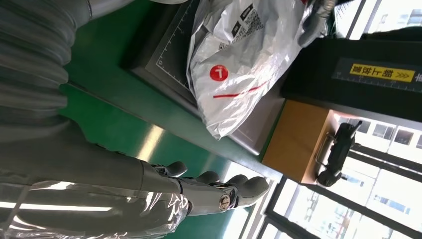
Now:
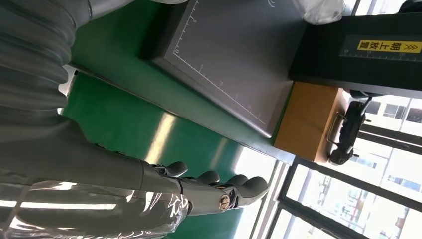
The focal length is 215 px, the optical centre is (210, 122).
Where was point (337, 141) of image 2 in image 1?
[325, 162]
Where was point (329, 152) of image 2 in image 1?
[317, 172]
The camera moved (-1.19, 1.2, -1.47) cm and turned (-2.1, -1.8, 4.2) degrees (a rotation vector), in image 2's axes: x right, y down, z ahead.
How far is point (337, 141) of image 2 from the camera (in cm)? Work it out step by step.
In image 1: (325, 162)
Lens distortion: small
Without the rotation = (325, 162) rotated by (2.1, 1.8, -4.2) degrees = (336, 146)
Shift in y = 146 − 141 = 5 px, too small to triangulate
Depth by eye ≈ 64.8 cm
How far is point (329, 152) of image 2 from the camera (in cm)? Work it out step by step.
In image 1: (317, 172)
Lens distortion: small
Without the rotation = (317, 172) rotated by (2.1, 1.8, -4.2) degrees = (328, 156)
Shift in y = 156 − 152 = 4 px, too small to triangulate
Depth by eye ≈ 65.6 cm
